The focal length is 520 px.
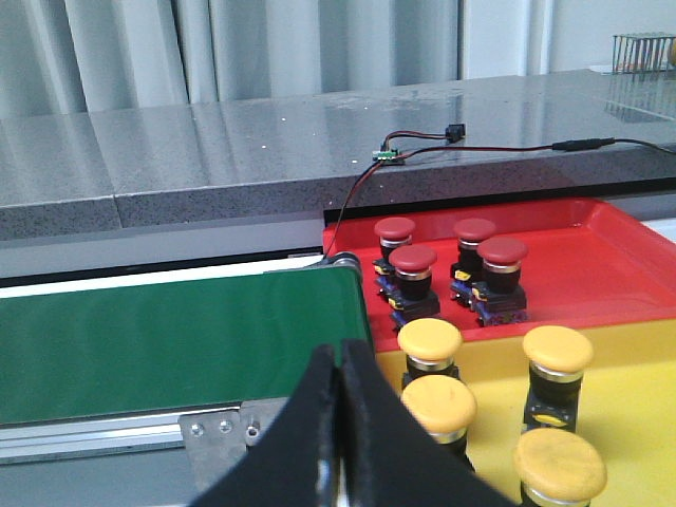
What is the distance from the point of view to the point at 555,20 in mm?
1152

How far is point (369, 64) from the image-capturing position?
3.906 feet

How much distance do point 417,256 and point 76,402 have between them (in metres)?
0.25

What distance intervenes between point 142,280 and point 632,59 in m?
1.08

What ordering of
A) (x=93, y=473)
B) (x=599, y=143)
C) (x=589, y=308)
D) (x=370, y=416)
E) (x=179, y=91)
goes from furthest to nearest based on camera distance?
1. (x=179, y=91)
2. (x=599, y=143)
3. (x=589, y=308)
4. (x=93, y=473)
5. (x=370, y=416)

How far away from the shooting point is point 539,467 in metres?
0.22

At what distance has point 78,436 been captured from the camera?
287 millimetres

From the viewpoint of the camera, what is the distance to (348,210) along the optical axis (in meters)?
0.59

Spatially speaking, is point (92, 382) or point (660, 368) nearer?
point (92, 382)

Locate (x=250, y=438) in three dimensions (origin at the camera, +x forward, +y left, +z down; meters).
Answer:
(0.287, 0.046, 0.108)

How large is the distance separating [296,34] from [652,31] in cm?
79.9

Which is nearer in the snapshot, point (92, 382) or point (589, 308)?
point (92, 382)

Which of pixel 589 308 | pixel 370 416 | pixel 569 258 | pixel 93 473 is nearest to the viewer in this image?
pixel 370 416

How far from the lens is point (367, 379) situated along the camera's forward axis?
0.307ft

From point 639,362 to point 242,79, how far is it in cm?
99.7

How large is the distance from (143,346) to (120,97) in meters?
0.98

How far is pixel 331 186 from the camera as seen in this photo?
22.15 inches

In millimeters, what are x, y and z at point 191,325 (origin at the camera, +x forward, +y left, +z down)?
(359, 99, 58)

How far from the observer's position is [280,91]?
1.20 m

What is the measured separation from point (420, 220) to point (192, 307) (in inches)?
11.88

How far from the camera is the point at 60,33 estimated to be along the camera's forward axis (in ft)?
3.60

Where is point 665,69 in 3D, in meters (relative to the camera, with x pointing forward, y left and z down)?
(1.099, -0.694, -0.361)

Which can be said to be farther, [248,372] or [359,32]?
[359,32]
